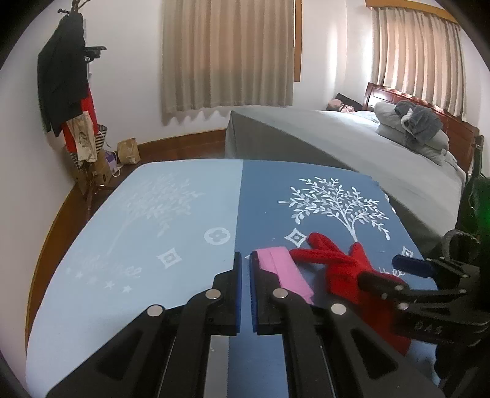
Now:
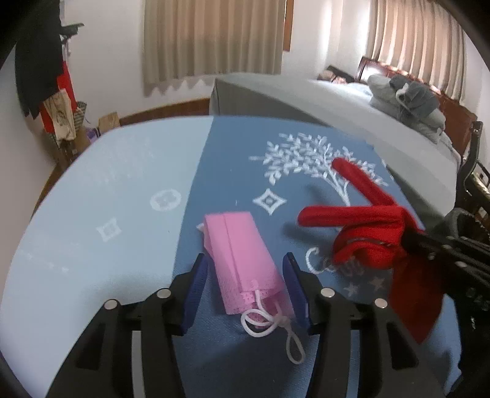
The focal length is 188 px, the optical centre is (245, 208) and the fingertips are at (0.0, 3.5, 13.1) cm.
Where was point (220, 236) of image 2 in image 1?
[269, 265]
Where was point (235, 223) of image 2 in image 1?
[277, 255]
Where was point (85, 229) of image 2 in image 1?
[147, 256]
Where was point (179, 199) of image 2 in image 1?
[229, 236]
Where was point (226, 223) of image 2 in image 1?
[272, 256]
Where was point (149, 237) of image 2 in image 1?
[208, 265]
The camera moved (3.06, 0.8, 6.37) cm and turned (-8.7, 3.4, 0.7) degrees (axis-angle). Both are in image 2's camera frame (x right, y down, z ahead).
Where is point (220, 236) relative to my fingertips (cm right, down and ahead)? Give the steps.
Match in image 1: (269, 265)
Lens distortion: small
Without the rotation = (269, 265) rotated by (8.7, -3.4, -0.7) degrees = (258, 235)
Parallax in x = 258 − 220 = 38 px
Pixels from centre = 258 − 245 = 13 px
Depth = (focal length × move right − pixels from centre × move ahead) / parallax = (188 × 3.06 − 13 × 6.37) / 38 = (575.28 − 82.81) / 38 = 492.47 / 38 = 13.0 cm
Right of the camera = (x − centre x) × depth / focal length = (220 − 245) × 13.0 / 188 = -1.7 cm
Down from the camera = (y − centre y) × depth / focal length = (236 − 208) × 13.0 / 188 = 1.9 cm
Offset = (right, down, depth) − fingertips = (-1.7, 1.9, 13.0) − (0.0, 3.5, 13.1) = (-1.7, -1.6, -0.1) cm
Is that point where the fingertips would close? maybe
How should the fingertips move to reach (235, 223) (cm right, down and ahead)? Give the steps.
Match in image 1: (277, 255)
Lens distortion: too large to triangulate
Depth by eye ≈ 14.3 cm
Right of the camera = (x − centre x) × depth / focal length = (235 − 245) × 14.3 / 188 = -0.8 cm
Down from the camera = (y − centre y) × depth / focal length = (223 − 208) × 14.3 / 188 = 1.1 cm
Offset = (right, down, depth) − fingertips = (-0.8, 1.1, 14.3) − (0.0, 3.5, 13.1) = (-0.8, -2.4, 1.2) cm
Is that point where the fingertips would close? no
